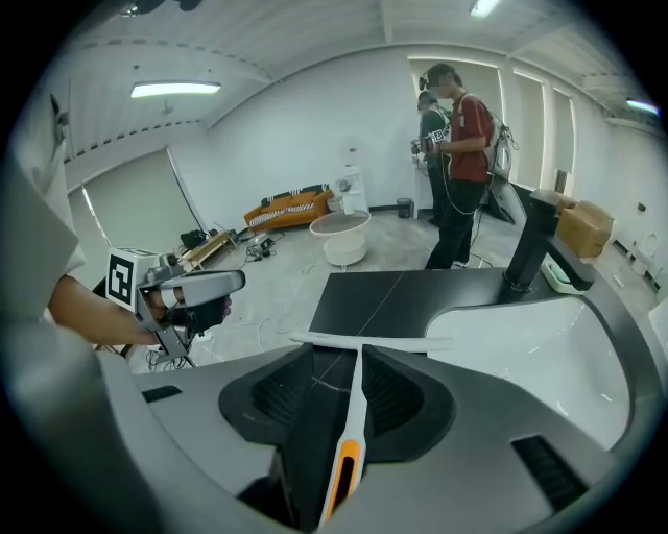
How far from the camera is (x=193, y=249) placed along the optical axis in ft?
7.760

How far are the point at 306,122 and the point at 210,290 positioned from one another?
3.093 meters

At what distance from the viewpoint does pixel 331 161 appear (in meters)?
2.403

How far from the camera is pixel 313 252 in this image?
2066mm

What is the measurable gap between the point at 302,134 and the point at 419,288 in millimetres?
3085

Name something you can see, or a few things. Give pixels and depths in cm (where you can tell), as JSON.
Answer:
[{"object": "blade", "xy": [370, 339], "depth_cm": 23.3}, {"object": "round white table", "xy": [343, 234], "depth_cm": 127.8}, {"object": "handle", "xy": [346, 460]}]

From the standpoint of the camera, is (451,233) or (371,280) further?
(451,233)

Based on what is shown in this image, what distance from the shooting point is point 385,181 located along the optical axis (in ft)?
7.916

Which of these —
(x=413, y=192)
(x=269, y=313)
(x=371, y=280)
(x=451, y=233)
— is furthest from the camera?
(x=413, y=192)

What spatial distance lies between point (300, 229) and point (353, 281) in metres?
2.639

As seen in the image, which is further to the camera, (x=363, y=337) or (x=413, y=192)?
(x=413, y=192)

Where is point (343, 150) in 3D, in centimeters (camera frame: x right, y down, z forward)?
(10.7, -184.6, 215.2)

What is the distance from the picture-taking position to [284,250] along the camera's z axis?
7.539 ft

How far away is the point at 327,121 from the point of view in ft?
6.497

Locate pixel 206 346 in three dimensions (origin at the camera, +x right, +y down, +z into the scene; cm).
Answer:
(-125.2, 76.0, 115.2)

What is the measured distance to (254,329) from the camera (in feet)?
4.189

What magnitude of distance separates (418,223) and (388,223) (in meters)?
0.435

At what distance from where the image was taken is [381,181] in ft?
7.984
